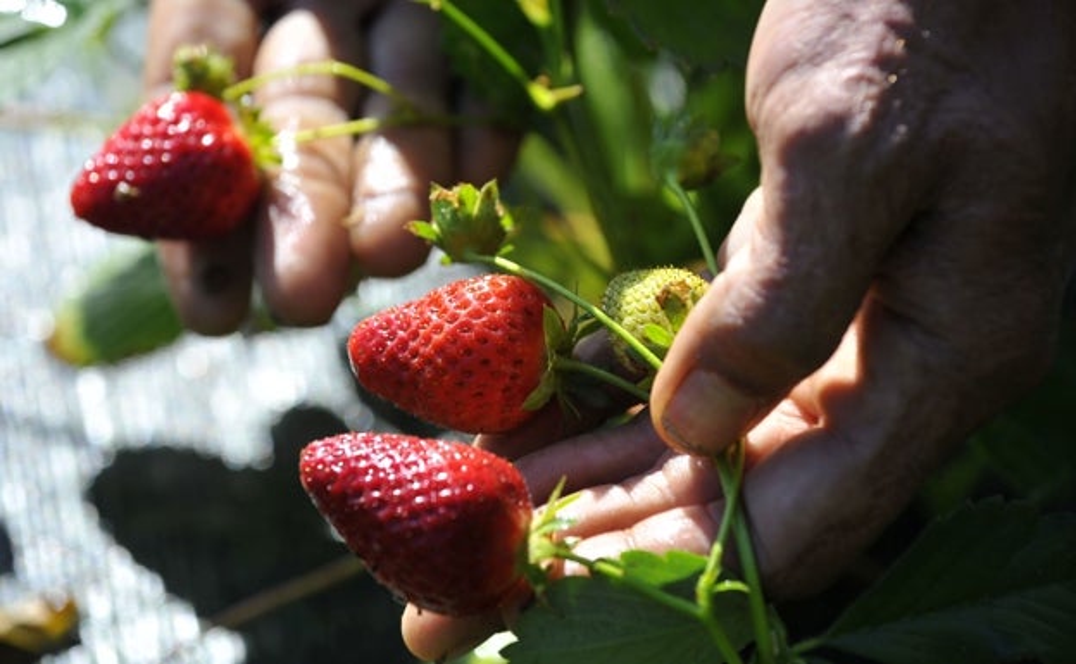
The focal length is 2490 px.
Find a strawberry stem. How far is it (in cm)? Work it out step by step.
Location: (569, 297)
Edge pixels: (468, 252), (661, 361)
Span in the image = √((661 - 468)² + (361 - 252)²) = 222 px
Physical span ≈ 3.5 cm
Depth = focal length × physical span / span in the image = 2490 × 3.5 / 222 = 39.3 cm
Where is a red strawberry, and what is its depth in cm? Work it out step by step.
Location: (425, 514)
Edge pixels: (302, 451), (523, 568)
Span in the image = √((523 - 302)² + (568 - 451)²) = 250 px
Physical span ≈ 3.7 cm
Depth = focal length × physical span / span in the image = 2490 × 3.7 / 250 = 36.9 cm
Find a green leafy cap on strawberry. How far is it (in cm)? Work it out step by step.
Location: (223, 88)
Edge pixels: (181, 47), (280, 161)
Span in the image = √((280 - 181)² + (161 - 47)²) = 151 px
Physical span ≈ 3.1 cm
Depth = focal length × physical span / span in the image = 2490 × 3.1 / 151 = 51.1 cm
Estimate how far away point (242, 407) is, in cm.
61.9
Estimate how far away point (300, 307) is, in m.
0.512
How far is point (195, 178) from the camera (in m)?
0.499
